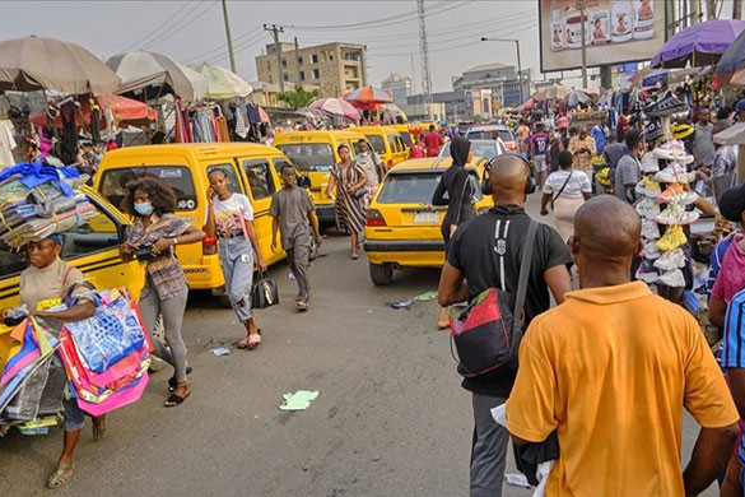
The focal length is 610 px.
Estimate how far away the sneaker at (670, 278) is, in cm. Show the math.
Edges: (655, 282), (686, 281)
Physical size parallel to the image plane: about 25.0 cm
Size in pixels = sqrt((686 - 655)^2 + (282 - 281)^2) = 31 px
Depth = focal length * physical size / size in pixels = 610 * 25.0 / 31 = 491.9 cm
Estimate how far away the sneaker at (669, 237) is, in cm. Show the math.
Edges: (655, 241), (687, 241)
Physical size parallel to the image plane: about 25.6 cm
Size in pixels = 687 - 655 = 32 px
Depth = focal length * physical size / size in pixels = 610 * 25.6 / 32 = 488.0 cm
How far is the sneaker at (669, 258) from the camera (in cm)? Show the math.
Edges: (653, 265), (685, 257)
Physical size parallel to the image plane: about 27.3 cm
Size in pixels = sqrt((685 - 653)^2 + (265 - 257)^2) = 33 px
Depth = focal length * physical size / size in pixels = 610 * 27.3 / 33 = 504.6 cm
